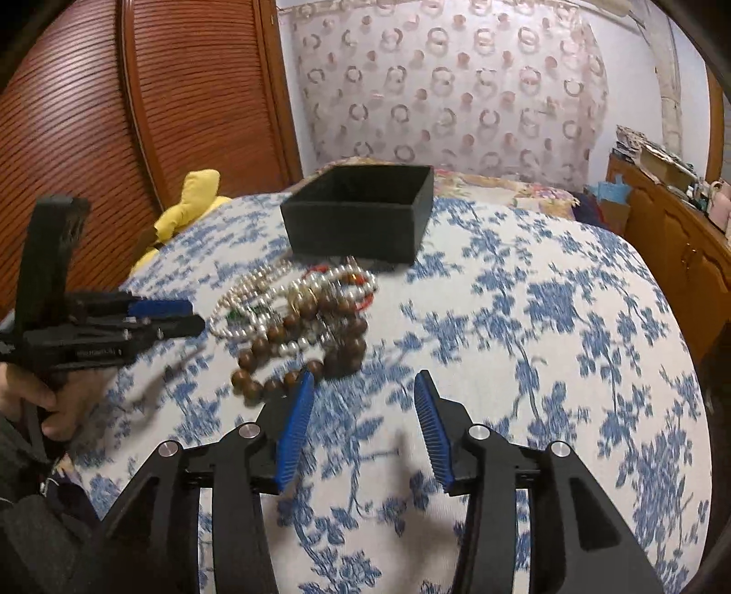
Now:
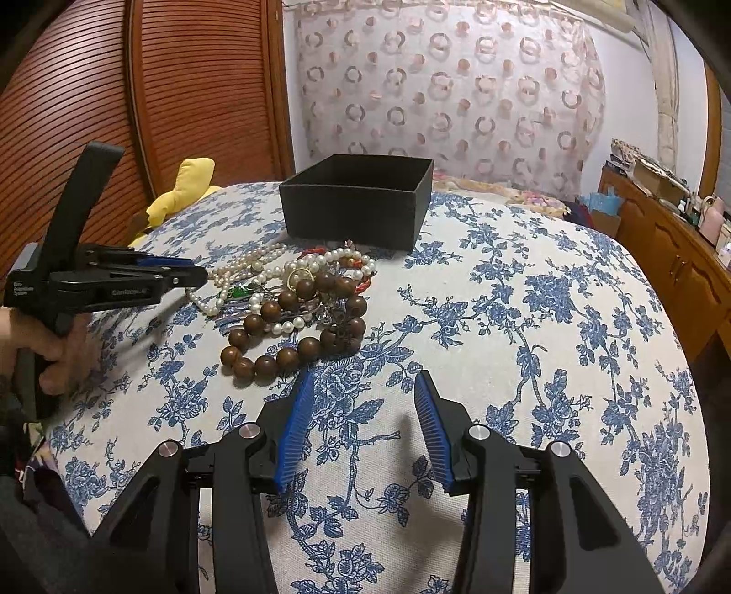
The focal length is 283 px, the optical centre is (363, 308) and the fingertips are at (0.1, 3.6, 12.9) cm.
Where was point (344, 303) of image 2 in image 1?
[346, 323]
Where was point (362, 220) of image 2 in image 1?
[362, 236]
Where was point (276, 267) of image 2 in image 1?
[281, 286]
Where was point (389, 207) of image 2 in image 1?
[387, 222]
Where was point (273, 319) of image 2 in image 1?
[279, 341]
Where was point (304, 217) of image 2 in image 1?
[306, 235]
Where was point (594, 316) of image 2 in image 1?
[597, 323]
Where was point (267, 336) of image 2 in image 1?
[274, 357]
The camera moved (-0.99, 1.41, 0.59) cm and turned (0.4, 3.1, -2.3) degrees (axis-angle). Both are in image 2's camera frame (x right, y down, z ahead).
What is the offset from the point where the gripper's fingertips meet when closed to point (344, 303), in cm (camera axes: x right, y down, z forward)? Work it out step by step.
Match in image 1: (346, 323)
Lens distortion: small
Without the rotation = (346, 323) rotated by (-0.4, -3.1, 2.3) degrees = (330, 324)
Parallax in y = 324 - 303 = 21 px
Pixels from centre = 324 - 308 = 16 px
Depth = (focal length * move down - pixels from centre * move ahead) / parallax = (283 * 1.41 - 16 * 0.59) / 21 = (399.03 - 9.44) / 21 = 389.59 / 21 = 18.6 cm
Right of the camera = (x - centre x) * depth / focal length = (344 - 363) * 18.6 / 283 = -1.2 cm
Down from the camera = (y - centre y) * depth / focal length = (303 - 308) * 18.6 / 283 = -0.3 cm
Offset = (right, down, depth) - fingertips = (-1.2, -0.3, 18.6) - (0.1, 3.6, 12.9) = (-1.3, -3.9, 5.7) cm
Is that point where the fingertips would close? no
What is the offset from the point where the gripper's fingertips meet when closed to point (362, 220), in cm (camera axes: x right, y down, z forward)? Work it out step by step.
Match in image 1: (362, 236)
Lens distortion: small
Without the rotation = (362, 236) rotated by (-0.4, -3.1, 2.3) degrees = (350, 238)
Parallax in y = 238 - 220 = 18 px
Pixels from centre = 238 - 308 = -70 px
Depth = (focal length * move down - pixels from centre * move ahead) / parallax = (283 * 1.41 - (-70) * 0.59) / 18 = (399.03 - (-41.3)) / 18 = 440.33 / 18 = 24.5 cm
Right of the camera ~ -0.2 cm
Down from the camera ~ -7.8 cm
Offset = (right, down, depth) - fingertips = (-0.2, -7.8, 24.5) - (0.1, 3.6, 12.9) = (-0.3, -11.4, 11.6) cm
Is that point where the fingertips would close? no
